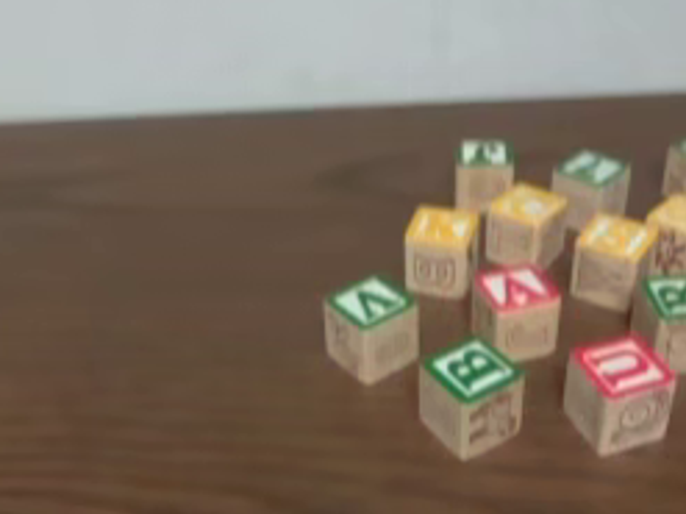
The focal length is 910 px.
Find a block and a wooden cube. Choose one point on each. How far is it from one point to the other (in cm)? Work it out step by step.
Block: at (470, 379), depth ≈ 34.1 cm
Wooden cube: at (620, 376), depth ≈ 33.7 cm
Difference across the image ≈ 5.6 cm
Depth difference = 34.1 - 33.7 = 0.4 cm
Straight-line distance = √(difference across the image² + depth difference²) = √(5.6² + 0.4²) = 5.6 cm
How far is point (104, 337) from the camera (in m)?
0.427
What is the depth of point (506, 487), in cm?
33.6
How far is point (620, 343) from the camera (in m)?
0.352
